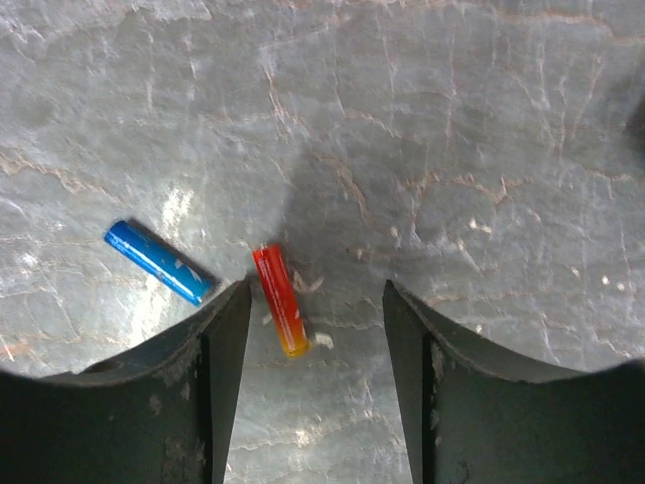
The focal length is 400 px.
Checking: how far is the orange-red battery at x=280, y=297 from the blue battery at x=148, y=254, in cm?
5.0 centimetres
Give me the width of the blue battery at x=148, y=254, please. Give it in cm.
1.0 centimetres
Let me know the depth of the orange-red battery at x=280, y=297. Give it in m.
0.149 metres
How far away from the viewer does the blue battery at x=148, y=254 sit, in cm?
14.2 centimetres
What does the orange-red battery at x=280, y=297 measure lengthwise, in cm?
4.4 centimetres
